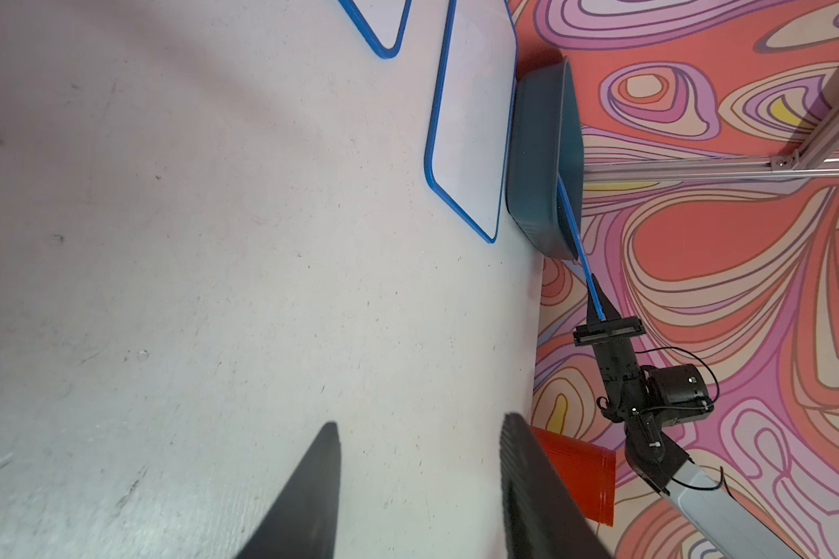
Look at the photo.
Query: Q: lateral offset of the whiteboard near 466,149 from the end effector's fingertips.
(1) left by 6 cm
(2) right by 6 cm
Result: 2
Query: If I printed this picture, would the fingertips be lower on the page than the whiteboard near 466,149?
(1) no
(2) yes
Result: 2
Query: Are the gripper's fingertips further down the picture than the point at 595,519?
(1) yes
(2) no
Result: 2
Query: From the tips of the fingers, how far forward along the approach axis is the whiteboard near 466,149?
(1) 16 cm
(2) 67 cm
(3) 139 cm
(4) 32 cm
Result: 4
